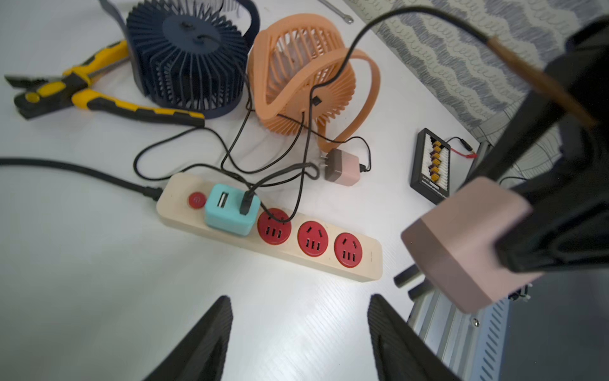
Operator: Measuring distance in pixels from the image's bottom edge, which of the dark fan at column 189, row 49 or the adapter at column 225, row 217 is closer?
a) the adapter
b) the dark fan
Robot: a
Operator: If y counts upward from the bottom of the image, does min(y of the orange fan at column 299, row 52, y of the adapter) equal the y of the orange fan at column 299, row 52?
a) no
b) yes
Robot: a
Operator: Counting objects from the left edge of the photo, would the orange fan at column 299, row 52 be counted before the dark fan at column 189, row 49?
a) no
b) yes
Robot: a
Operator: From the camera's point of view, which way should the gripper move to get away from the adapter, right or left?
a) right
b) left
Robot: a
